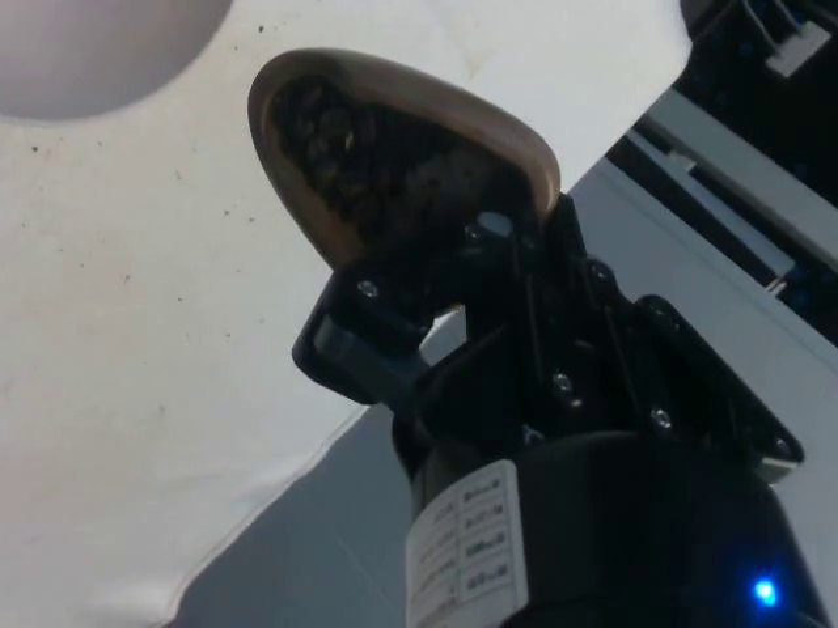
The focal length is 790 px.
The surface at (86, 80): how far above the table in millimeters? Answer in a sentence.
It's 39 mm up.
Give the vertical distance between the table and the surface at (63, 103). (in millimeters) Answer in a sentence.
It's 46 mm up.
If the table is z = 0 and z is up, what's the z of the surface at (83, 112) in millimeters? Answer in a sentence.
It's 51 mm up.
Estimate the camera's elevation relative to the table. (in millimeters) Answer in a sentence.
It's 293 mm up.
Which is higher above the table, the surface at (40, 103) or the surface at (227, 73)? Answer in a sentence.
It's the surface at (40, 103).
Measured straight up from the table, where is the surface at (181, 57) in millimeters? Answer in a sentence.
Its height is 53 mm.
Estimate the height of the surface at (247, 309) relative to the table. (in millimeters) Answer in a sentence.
It's 0 mm up.
